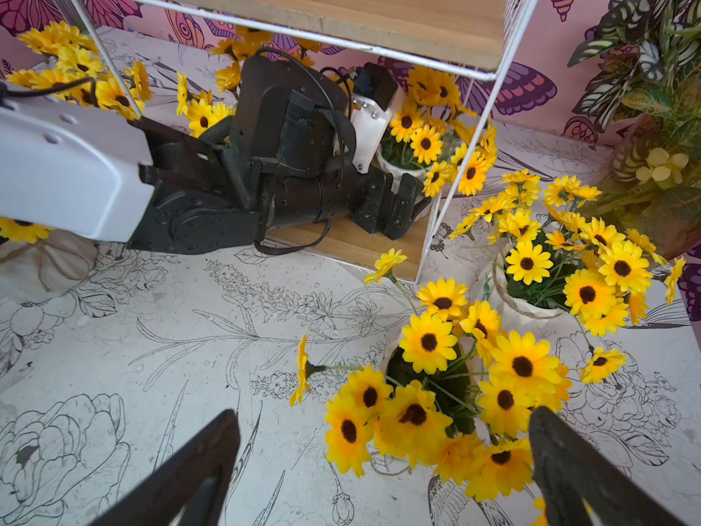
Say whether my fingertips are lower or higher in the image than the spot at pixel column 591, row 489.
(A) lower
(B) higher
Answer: B
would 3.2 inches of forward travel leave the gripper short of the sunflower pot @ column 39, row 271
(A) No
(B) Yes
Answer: B
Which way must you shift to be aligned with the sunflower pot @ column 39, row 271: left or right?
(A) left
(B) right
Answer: A
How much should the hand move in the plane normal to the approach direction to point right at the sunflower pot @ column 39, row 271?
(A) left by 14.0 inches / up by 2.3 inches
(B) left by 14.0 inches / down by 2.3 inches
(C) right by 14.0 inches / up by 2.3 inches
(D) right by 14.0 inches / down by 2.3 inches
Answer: B
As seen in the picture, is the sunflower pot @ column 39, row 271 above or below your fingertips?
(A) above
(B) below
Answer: A
